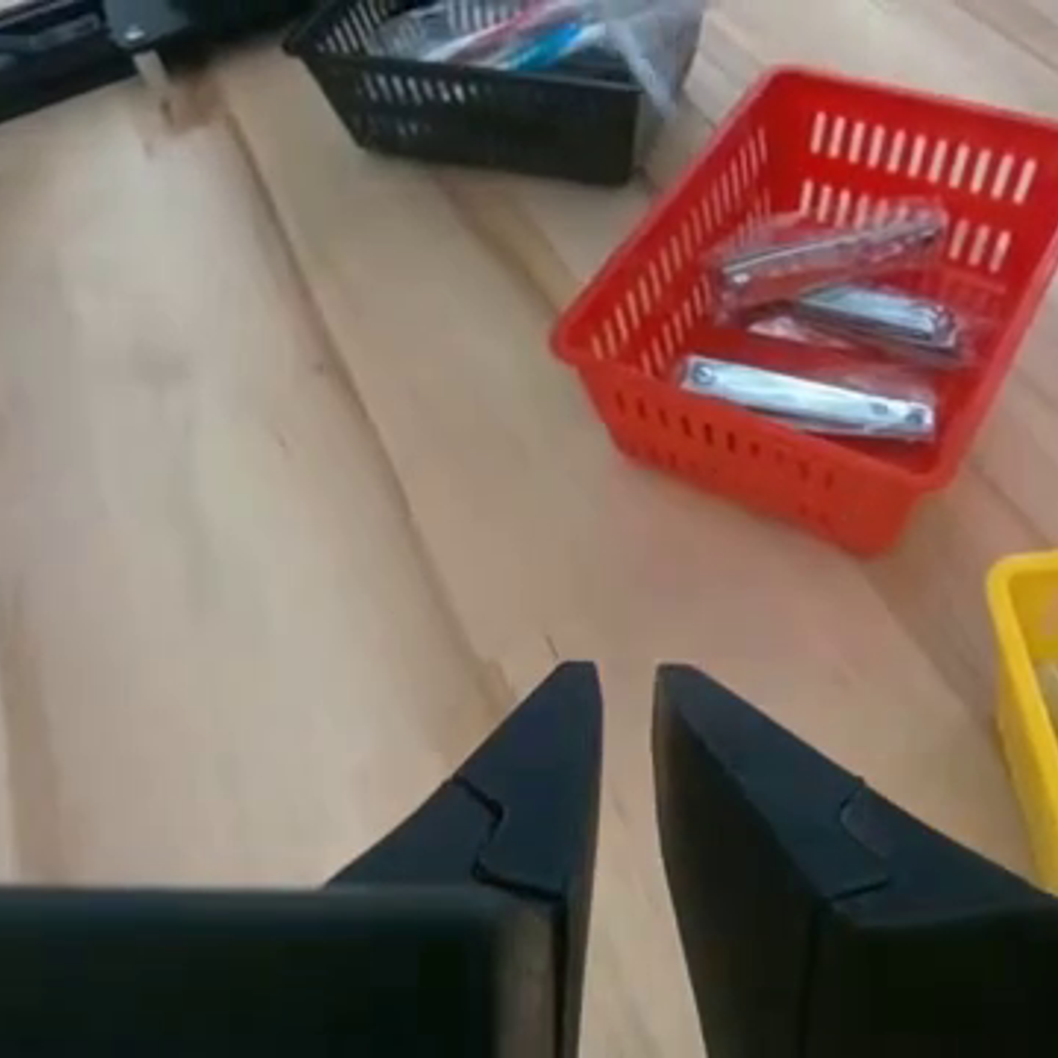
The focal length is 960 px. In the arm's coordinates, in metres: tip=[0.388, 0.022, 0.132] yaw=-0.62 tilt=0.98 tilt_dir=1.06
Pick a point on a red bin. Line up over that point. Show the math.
Red bin: at (839, 295)
Spot straight below the gripper: (685, 955)
Error right in the image ≈ 0.067 m
Error up in the image ≈ 0.202 m
Image right, in the arm's axes = (cos(yaw), sin(yaw)) = (cos(-0.62), sin(-0.62)) = (0.814, -0.581)
Image up, in the arm's axes = (-sin(yaw), cos(yaw)) = (0.581, 0.814)
Move = error right × image right + error up × image up = 0.067 × (0.814, -0.581) + 0.202 × (0.581, 0.814) = (0.172, 0.126) m
Goal = tip + move = (0.388, 0.022) + (0.172, 0.126) = (0.560, 0.148) m
Length of the move = √(0.172² + 0.126²) = 0.213 m
Lined up to begin with (within 0.02 m)? 0.213 ≥ 0.02, so no
